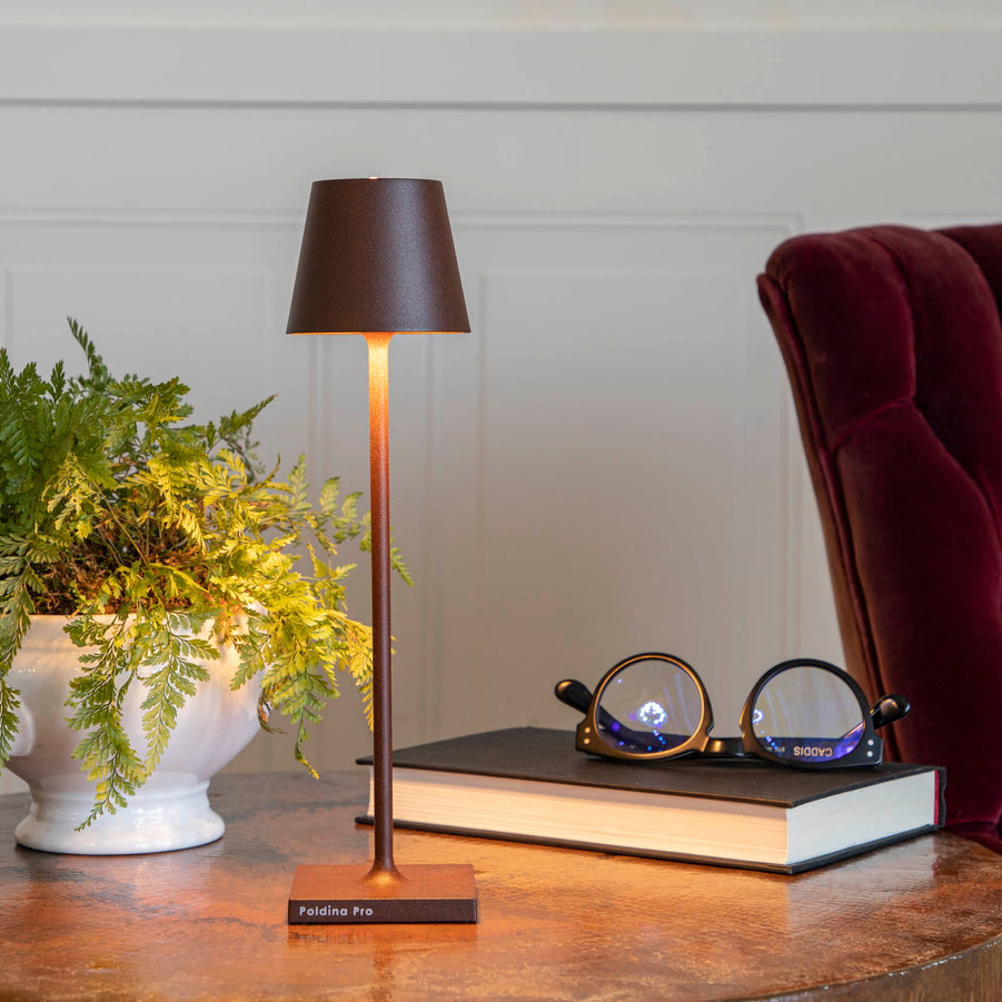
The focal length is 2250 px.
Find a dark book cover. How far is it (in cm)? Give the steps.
Position in the image: (656, 781)
Endpoints: (357, 761), (944, 810)
Size in pixels = √((944 − 357)² + (810 − 761)²) = 589 px
Physical size ≈ 25.8 cm
Distance = focal length × physical size / size in pixels = 2250 × 25.8 / 589 = 98.6 cm
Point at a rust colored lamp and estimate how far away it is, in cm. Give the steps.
Position in the image: (379, 300)
Endpoints: (379, 178), (386, 918)
Size in pixels = √((386 − 379)² + (918 − 178)²) = 740 px
Physical size ≈ 29.2 cm
Distance = focal length × physical size / size in pixels = 2250 × 29.2 / 740 = 88.8 cm
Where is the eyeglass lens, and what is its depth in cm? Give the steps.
Position in the image: (806, 715)
Endpoints: (753, 707), (863, 723)
Size in pixels = √((863 − 753)² + (723 − 707)²) = 111 px
Physical size ≈ 4.9 cm
Distance = focal length × physical size / size in pixels = 2250 × 4.9 / 111 = 99.3 cm
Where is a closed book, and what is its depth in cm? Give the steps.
Position in the image: (661, 801)
Endpoints: (357, 761), (940, 820)
Size in pixels = √((940 − 357)² + (820 − 761)²) = 586 px
Physical size ≈ 25.2 cm
Distance = focal length × physical size / size in pixels = 2250 × 25.2 / 586 = 96.8 cm
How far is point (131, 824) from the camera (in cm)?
97.6
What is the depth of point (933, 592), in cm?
110.0
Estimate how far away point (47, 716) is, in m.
0.957
